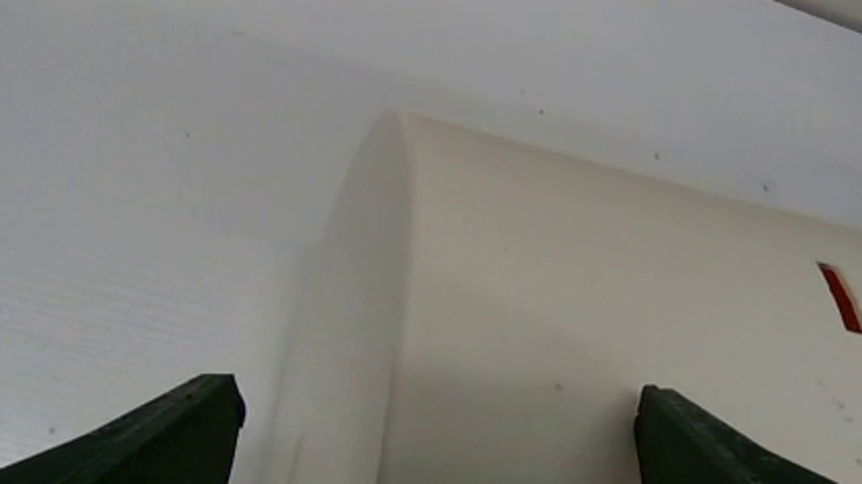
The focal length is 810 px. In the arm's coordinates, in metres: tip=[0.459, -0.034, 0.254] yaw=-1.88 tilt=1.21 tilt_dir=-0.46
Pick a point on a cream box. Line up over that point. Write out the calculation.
Cream box: pixel (619, 425)
Where the gripper would land: (431, 401)
Offset right in the picture ≈ 0.036 m
Offset up in the picture ≈ -0.003 m
Picture right, in the arm's axes = (cos(yaw), sin(yaw)) = (cos(-1.88), sin(-1.88)) = (-0.304, -0.953)
Picture up, in the arm's axes = (-sin(yaw), cos(yaw)) = (0.953, -0.304)
Move = offset right · picture right + offset up · picture up = 0.036 · (-0.304, -0.953) + (-0.003) · (0.953, -0.304) = (-0.014, -0.033) m
Goal = tip + move = (0.459, -0.034) + (-0.014, -0.033) = (0.445, -0.067) m
Distance to move = √((-0.014)² + (-0.033)²) = 0.036 m
Already lined up (within 0.02 m)? 0.036 ≥ 0.02, so no
